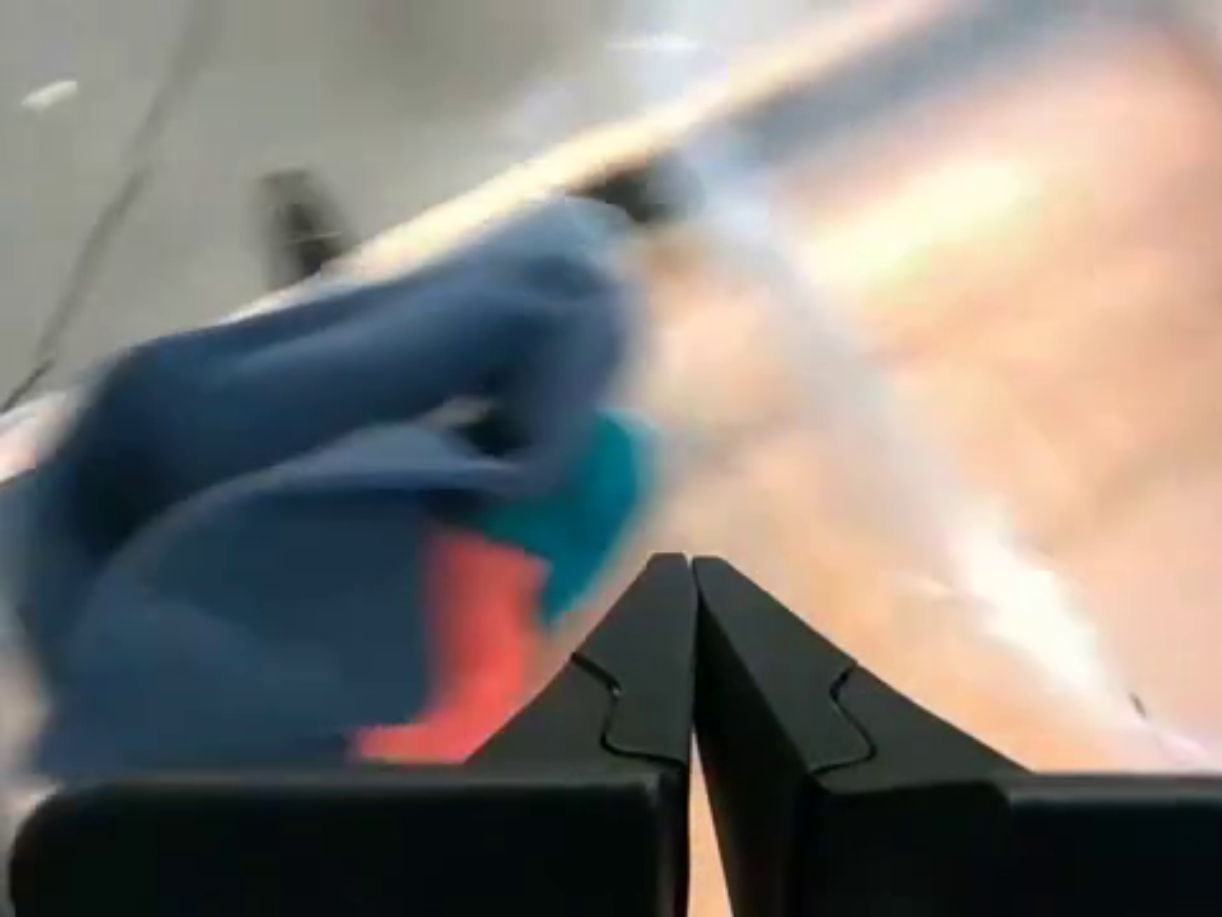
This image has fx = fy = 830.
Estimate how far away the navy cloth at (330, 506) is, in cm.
22.8
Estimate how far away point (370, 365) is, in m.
0.225
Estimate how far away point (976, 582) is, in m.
0.289
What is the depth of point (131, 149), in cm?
123.4
